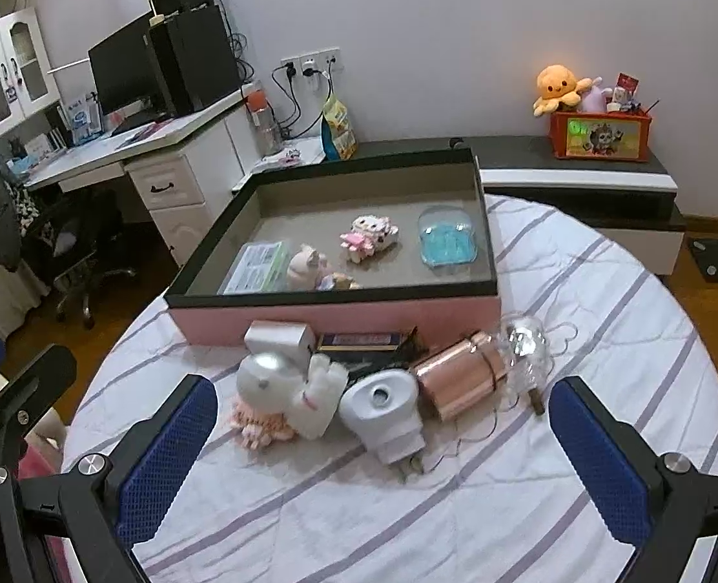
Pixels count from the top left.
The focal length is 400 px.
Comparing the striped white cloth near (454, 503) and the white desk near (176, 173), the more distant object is the white desk.
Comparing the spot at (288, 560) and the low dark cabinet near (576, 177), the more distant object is the low dark cabinet near (576, 177).
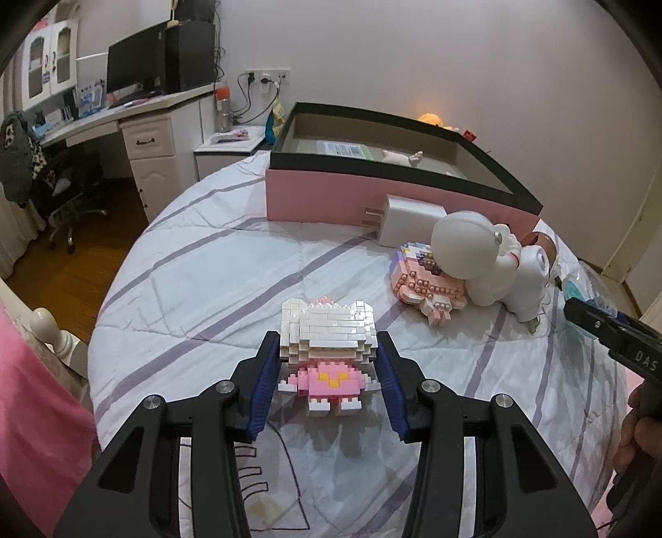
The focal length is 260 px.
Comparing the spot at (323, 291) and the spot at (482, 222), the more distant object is the spot at (323, 291).
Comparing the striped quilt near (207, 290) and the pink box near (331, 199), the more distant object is the pink box.
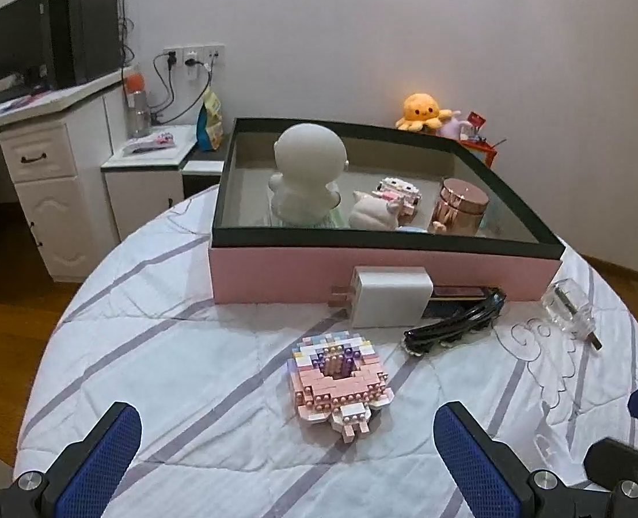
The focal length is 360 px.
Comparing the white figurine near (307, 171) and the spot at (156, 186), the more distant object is the spot at (156, 186).
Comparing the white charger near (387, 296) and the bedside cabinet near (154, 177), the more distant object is the bedside cabinet.
